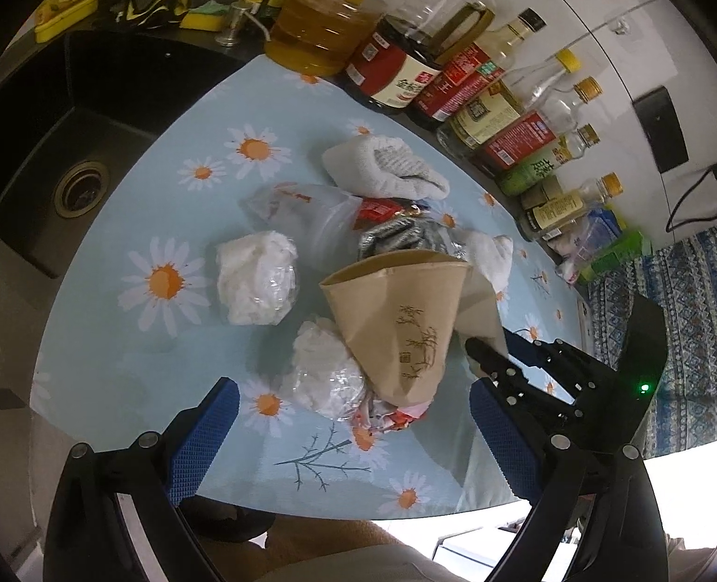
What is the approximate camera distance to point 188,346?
0.153 metres

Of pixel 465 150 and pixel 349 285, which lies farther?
pixel 465 150

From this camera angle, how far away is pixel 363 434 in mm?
193

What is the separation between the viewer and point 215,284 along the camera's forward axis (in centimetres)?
17.2

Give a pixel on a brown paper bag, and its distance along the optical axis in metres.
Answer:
[397, 316], 0.148 metres

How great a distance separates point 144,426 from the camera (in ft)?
0.403

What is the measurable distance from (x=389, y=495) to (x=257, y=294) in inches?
7.19

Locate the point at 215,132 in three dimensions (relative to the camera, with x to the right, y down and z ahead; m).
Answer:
(-0.122, -0.138, 0.199)

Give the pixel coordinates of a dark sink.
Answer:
[52,143]

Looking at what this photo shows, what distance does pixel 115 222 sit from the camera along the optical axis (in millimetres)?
142

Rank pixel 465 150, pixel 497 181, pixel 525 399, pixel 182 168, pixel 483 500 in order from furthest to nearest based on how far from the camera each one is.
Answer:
pixel 497 181 > pixel 465 150 > pixel 483 500 > pixel 182 168 > pixel 525 399

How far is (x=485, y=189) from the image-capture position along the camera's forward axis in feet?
1.301

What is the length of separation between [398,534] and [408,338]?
145.8cm

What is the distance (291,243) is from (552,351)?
20.4 cm

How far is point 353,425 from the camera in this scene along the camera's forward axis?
0.192 meters

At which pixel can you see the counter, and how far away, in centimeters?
(122, 363), 12.7 centimeters

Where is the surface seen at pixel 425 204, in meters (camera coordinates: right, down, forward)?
(0.056, -0.073, 0.232)

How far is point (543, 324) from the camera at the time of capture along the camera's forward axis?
383 millimetres

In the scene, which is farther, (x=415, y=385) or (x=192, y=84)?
(x=192, y=84)

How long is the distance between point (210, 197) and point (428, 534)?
1.694 metres
